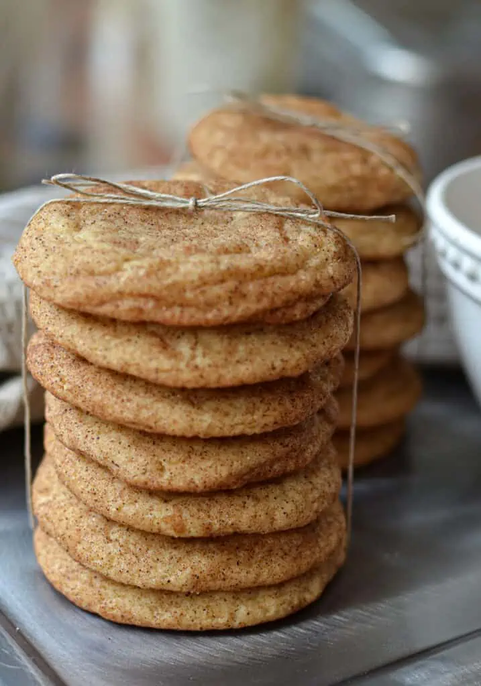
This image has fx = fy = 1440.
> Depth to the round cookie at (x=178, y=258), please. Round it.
35 cm
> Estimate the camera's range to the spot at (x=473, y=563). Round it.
42 cm
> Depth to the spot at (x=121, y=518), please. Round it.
37 cm
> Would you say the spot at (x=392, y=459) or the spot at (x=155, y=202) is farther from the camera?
the spot at (x=392, y=459)
